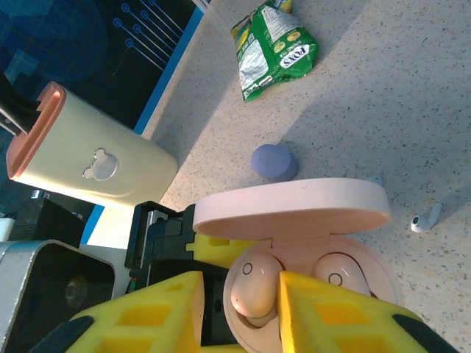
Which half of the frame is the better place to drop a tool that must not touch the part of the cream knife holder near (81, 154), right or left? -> right
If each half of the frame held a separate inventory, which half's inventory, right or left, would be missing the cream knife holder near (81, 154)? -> right
